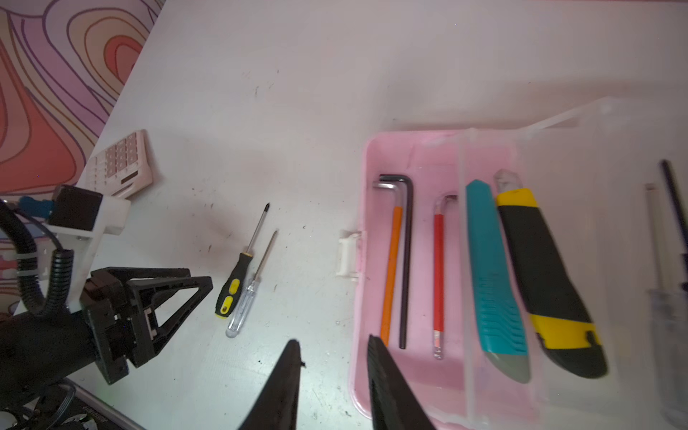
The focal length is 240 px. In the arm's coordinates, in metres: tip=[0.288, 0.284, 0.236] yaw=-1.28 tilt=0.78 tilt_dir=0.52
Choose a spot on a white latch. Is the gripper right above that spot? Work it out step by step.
White latch: at (348, 256)
Going straight down, the gripper lands at: (361, 315)
Error right in the picture ≈ -0.019 m
Error up in the picture ≈ 0.061 m
Picture right, in the arm's axes = (cos(yaw), sin(yaw)) = (cos(-1.28), sin(-1.28)) = (0.287, -0.958)
Picture up, in the arm's axes = (-sin(yaw), cos(yaw)) = (0.958, 0.287)
Move = error right × picture right + error up × picture up = -0.019 × (0.287, -0.958) + 0.061 × (0.958, 0.287) = (0.053, 0.036) m
Target = tip + move = (0.288, 0.284) + (0.053, 0.036) = (0.341, 0.320) m
Length of the move = √(0.053² + 0.036²) = 0.064 m
Lined up (within 0.02 m)? 0.064 ≥ 0.02, so no
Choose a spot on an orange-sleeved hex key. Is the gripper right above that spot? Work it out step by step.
Orange-sleeved hex key: at (391, 268)
Going straight down, the gripper lands at: (361, 315)
Error right in the picture ≈ 0.033 m
Error up in the picture ≈ 0.047 m
Picture right, in the arm's axes = (cos(yaw), sin(yaw)) = (cos(-1.28), sin(-1.28)) = (0.287, -0.958)
Picture up, in the arm's axes = (-sin(yaw), cos(yaw)) = (0.958, 0.287)
Move = error right × picture right + error up × picture up = 0.033 × (0.287, -0.958) + 0.047 × (0.958, 0.287) = (0.054, -0.018) m
Target = tip + move = (0.288, 0.284) + (0.054, -0.018) = (0.342, 0.266) m
Length of the move = √(0.054² + (-0.018)²) = 0.057 m
Lined up (within 0.02 m)? 0.057 ≥ 0.02, so no
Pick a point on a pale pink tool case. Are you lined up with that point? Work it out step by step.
Pale pink tool case: at (420, 159)
Going straight down, the gripper lands at: (361, 315)
Error right in the picture ≈ 0.079 m
Error up in the picture ≈ 0.175 m
Picture right, in the arm's axes = (cos(yaw), sin(yaw)) = (cos(-1.28), sin(-1.28)) = (0.287, -0.958)
Picture up, in the arm's axes = (-sin(yaw), cos(yaw)) = (0.958, 0.287)
Move = error right × picture right + error up × picture up = 0.079 × (0.287, -0.958) + 0.175 × (0.958, 0.287) = (0.190, -0.025) m
Target = tip + move = (0.288, 0.284) + (0.190, -0.025) = (0.478, 0.259) m
Length of the move = √(0.190² + (-0.025)²) = 0.192 m
Lined up (within 0.02 m)? 0.192 ≥ 0.02, so no
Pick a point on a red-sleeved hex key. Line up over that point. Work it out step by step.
Red-sleeved hex key: at (438, 268)
Going straight down, the gripper lands at: (361, 315)
Error right in the picture ≈ 0.088 m
Error up in the picture ≈ 0.046 m
Picture right, in the arm's axes = (cos(yaw), sin(yaw)) = (cos(-1.28), sin(-1.28)) = (0.287, -0.958)
Picture up, in the arm's axes = (-sin(yaw), cos(yaw)) = (0.958, 0.287)
Move = error right × picture right + error up × picture up = 0.088 × (0.287, -0.958) + 0.046 × (0.958, 0.287) = (0.069, -0.071) m
Target = tip + move = (0.288, 0.284) + (0.069, -0.071) = (0.357, 0.213) m
Length of the move = √(0.069² + (-0.071)²) = 0.099 m
Already lined up (within 0.02 m)? 0.099 ≥ 0.02, so no
